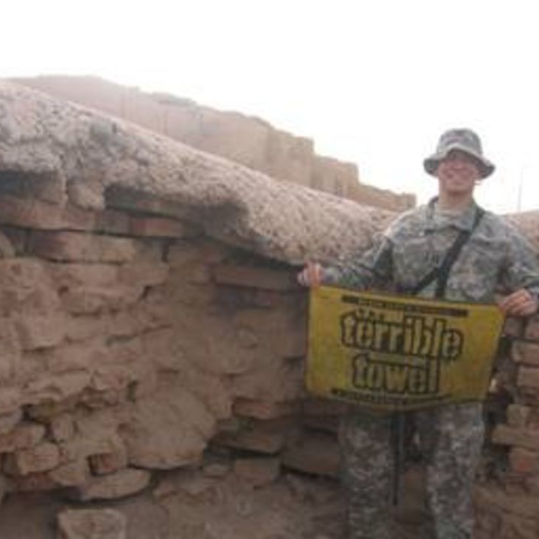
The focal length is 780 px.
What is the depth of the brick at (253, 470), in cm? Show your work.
Edges: (232, 470), (280, 470)
Actual span: about 22.7 cm
Apparent span = 280 - 232 = 48 px
Distance from the camera = focal length * actual span / apparent span = 780 * 22.7 / 48 = 368.9 cm
